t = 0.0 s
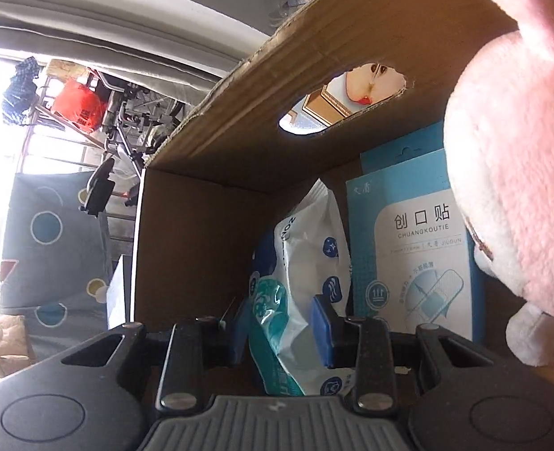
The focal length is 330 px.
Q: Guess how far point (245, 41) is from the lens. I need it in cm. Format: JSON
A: {"estimate_cm": 119.1}
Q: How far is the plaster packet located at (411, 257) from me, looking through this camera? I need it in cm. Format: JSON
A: {"estimate_cm": 17.0}
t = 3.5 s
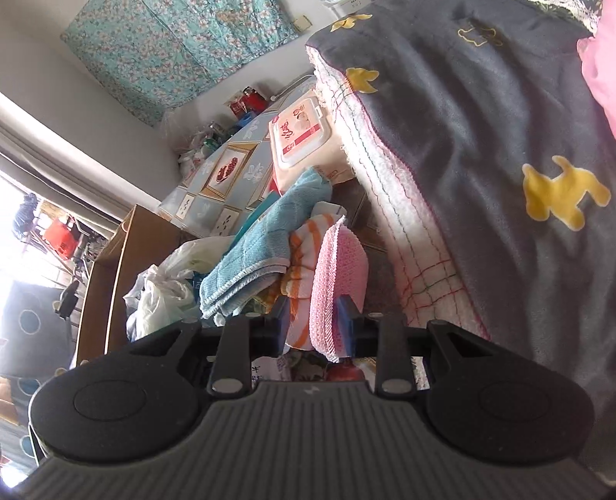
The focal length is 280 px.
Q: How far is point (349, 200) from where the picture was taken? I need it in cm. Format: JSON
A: {"estimate_cm": 31.0}
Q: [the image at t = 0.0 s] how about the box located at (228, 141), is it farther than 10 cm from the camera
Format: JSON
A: {"estimate": true}
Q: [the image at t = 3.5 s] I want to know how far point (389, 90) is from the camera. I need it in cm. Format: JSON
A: {"estimate_cm": 26.7}
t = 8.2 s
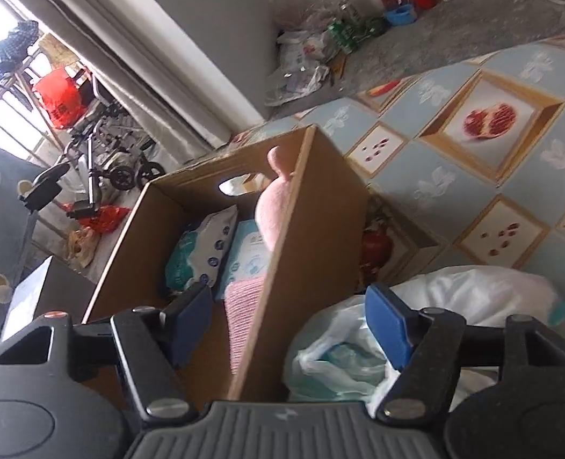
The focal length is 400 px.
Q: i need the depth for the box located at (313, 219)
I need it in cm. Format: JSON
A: {"estimate_cm": 36.1}
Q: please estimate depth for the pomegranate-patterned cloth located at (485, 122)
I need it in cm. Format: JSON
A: {"estimate_cm": 39.6}
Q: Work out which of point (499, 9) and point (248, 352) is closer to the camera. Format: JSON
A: {"estimate": "point (248, 352)"}
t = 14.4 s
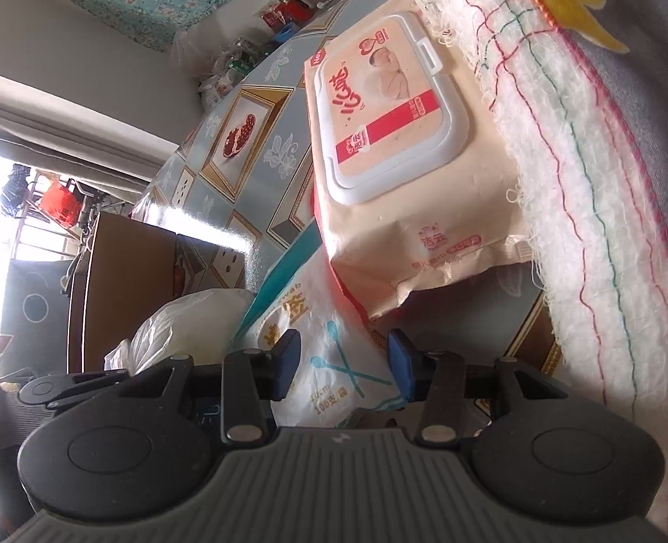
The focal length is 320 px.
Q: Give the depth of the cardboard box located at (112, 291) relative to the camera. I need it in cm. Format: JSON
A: {"estimate_cm": 32.3}
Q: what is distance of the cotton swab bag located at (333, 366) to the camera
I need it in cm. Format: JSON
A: {"estimate_cm": 14.6}
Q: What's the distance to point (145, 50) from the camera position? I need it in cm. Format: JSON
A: {"estimate_cm": 126.5}
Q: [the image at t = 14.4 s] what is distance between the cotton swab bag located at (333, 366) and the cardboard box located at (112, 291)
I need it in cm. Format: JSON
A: {"estimate_cm": 31.3}
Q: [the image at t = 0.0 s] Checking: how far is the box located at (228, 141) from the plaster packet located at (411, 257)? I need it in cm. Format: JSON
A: {"estimate_cm": 12.9}
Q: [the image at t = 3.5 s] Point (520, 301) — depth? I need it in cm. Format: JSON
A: {"estimate_cm": 14.1}
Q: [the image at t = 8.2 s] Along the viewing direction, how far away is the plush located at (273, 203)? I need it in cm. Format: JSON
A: {"estimate_cm": 40.1}
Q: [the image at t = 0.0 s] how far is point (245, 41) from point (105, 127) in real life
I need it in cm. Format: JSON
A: {"estimate_cm": 89.2}
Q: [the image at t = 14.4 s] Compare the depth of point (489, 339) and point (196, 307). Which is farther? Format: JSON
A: {"estimate": "point (196, 307)"}
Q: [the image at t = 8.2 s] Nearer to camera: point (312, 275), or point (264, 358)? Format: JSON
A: {"estimate": "point (264, 358)"}
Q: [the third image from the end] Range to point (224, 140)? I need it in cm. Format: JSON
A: {"estimate_cm": 177.3}
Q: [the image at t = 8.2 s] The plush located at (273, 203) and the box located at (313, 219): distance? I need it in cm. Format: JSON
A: {"estimate_cm": 5.7}
